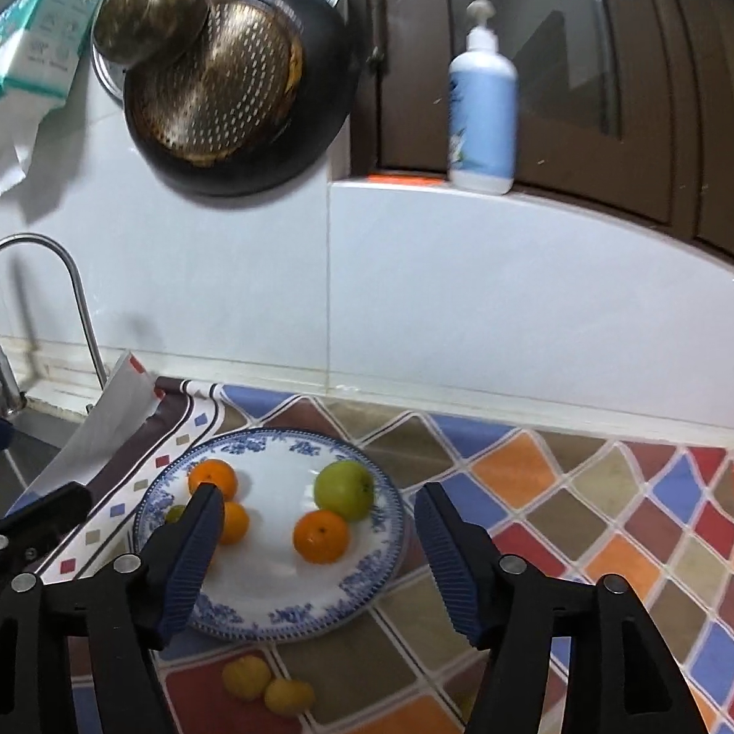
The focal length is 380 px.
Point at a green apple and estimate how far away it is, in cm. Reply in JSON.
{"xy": [343, 486], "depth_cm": 27.7}
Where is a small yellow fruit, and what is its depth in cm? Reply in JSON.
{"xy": [247, 675], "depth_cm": 16.7}
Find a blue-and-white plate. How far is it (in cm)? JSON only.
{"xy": [260, 592], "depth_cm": 23.6}
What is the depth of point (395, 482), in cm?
33.4
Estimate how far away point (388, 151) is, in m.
0.322
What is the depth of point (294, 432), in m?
0.378
